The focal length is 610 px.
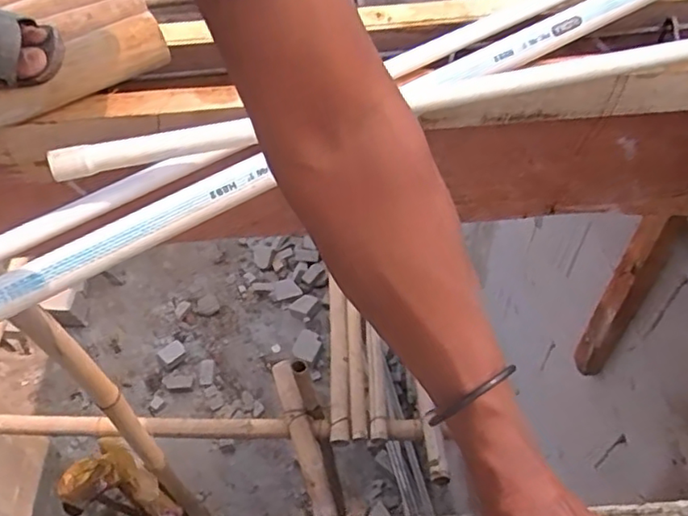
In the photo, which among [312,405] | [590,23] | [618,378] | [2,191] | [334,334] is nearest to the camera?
[590,23]

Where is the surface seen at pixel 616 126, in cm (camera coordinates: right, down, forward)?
(32.1, -15.5, 72.8)

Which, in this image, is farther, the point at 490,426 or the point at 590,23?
the point at 590,23

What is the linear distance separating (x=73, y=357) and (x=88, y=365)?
0.086 m

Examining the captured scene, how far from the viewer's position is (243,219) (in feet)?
2.683

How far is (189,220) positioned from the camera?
20.42 inches

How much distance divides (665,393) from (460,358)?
2.854ft

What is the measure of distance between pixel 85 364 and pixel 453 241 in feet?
3.834

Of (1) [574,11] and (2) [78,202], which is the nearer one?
(2) [78,202]

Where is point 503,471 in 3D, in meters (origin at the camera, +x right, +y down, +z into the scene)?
(0.091, 0.122, 0.350)

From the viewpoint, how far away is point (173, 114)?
0.611 metres

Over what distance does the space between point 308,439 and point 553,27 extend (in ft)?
5.418

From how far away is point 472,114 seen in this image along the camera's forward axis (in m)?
0.647

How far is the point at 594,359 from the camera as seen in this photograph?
1292 mm

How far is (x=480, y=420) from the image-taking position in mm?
349

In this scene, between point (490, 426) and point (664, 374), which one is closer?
point (490, 426)

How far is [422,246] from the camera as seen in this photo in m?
0.327

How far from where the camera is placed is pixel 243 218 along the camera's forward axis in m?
0.817

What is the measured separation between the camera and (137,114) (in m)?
0.619

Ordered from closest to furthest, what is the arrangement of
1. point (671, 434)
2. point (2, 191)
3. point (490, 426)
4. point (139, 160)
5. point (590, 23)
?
point (490, 426) → point (139, 160) → point (590, 23) → point (2, 191) → point (671, 434)

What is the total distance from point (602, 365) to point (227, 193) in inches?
40.45

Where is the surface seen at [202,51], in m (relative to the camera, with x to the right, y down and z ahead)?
(-0.173, -0.254, 0.742)

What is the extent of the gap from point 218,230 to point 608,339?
0.831m
